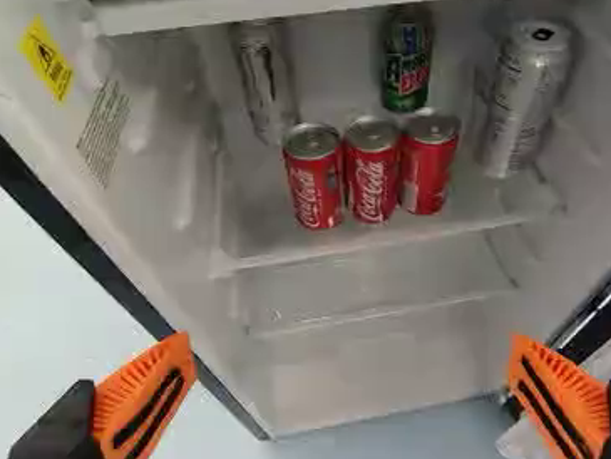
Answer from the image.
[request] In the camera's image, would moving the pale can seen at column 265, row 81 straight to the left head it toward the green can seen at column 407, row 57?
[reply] No
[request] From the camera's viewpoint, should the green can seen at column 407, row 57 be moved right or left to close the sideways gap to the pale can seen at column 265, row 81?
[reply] Left
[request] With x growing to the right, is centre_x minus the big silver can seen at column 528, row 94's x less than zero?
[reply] Yes
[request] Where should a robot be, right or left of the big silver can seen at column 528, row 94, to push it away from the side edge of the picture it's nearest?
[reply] Right
